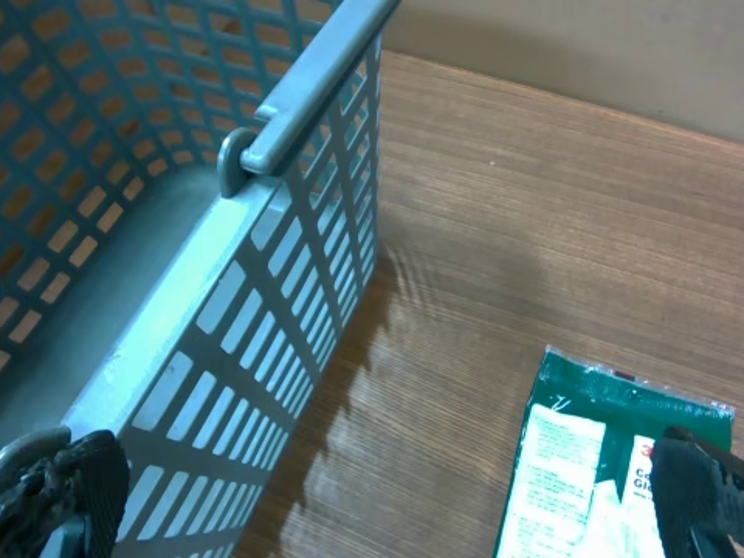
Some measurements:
For the next grasp on the green packet at (600, 413), shift left or shift right? right
How far ahead of the fingertips, along the approach axis, is the basket at (135, 154)? 37.4 centimeters
How far is the green packet at (600, 413) in front of your fingers, counting only the direction they point? 21.0 centimeters
The basket at (135, 154), left of the hand or right of it? left
